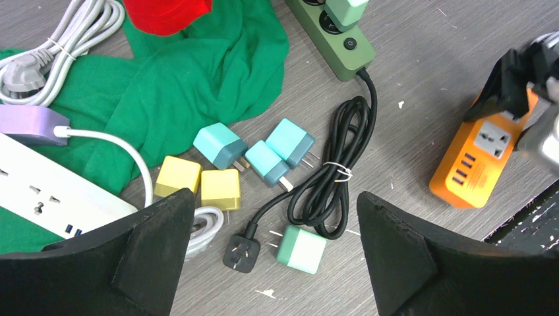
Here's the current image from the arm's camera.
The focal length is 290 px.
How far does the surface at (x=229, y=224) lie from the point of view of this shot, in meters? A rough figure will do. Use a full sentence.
The surface at (x=229, y=224) appears at a camera distance of 0.32 meters.
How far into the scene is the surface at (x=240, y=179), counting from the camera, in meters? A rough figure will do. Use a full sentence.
From where the picture was taken, the surface at (x=240, y=179) is about 0.33 meters away.
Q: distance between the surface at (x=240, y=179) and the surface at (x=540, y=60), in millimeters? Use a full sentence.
The distance separating the surface at (x=240, y=179) and the surface at (x=540, y=60) is roughly 306 millimeters.
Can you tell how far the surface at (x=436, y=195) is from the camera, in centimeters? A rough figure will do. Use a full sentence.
Relative to the camera, the surface at (x=436, y=195) sits at a depth of 32 centimeters.
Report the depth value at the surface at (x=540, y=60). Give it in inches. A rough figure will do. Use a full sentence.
The surface at (x=540, y=60) lies at roughly 10 inches from the camera.
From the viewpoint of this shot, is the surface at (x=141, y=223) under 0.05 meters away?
No
